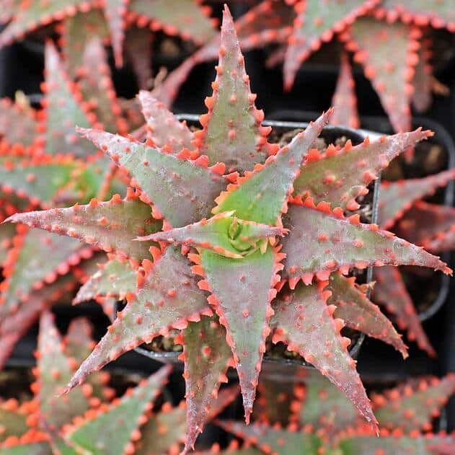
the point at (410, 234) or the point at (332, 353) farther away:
the point at (410, 234)
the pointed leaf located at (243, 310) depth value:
8.0 inches
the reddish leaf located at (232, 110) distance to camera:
8.6 inches
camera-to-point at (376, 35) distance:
12.1 inches
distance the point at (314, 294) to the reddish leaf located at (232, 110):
1.9 inches
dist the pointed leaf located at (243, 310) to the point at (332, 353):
1.0 inches
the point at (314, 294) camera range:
8.7 inches
